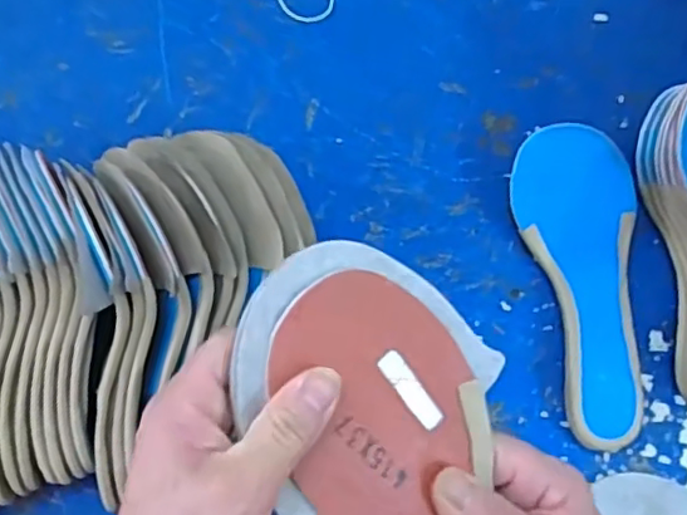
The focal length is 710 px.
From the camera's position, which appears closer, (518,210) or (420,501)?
(420,501)

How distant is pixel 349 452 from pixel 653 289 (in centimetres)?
36.1

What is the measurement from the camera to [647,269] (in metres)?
0.560

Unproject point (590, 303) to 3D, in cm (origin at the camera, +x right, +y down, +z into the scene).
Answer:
(17.8, 3.3, 52.8)

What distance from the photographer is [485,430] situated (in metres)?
0.299

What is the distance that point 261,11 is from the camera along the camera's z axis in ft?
1.905

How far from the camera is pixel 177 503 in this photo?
0.245m

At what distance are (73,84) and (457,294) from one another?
0.356 meters

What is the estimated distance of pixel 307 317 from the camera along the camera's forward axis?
0.939 ft

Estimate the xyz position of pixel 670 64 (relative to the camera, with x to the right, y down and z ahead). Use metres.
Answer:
(0.260, -0.155, 0.586)

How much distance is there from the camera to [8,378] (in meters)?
0.460

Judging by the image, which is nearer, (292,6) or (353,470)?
(353,470)

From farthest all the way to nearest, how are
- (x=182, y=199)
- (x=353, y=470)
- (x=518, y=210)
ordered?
(x=518, y=210) > (x=182, y=199) > (x=353, y=470)

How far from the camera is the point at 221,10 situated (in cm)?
58.2

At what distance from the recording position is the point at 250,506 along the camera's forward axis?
9.80 inches

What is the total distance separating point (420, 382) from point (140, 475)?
11.6 centimetres

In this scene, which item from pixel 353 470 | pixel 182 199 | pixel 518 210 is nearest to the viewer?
pixel 353 470

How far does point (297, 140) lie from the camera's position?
56.3 cm

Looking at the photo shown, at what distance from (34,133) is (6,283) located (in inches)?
6.36

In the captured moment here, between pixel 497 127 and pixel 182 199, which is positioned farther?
pixel 497 127

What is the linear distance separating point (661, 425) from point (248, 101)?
1.302ft

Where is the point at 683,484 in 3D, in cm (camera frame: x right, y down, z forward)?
(24.0, 16.1, 52.4)

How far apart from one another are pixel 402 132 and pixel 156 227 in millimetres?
217
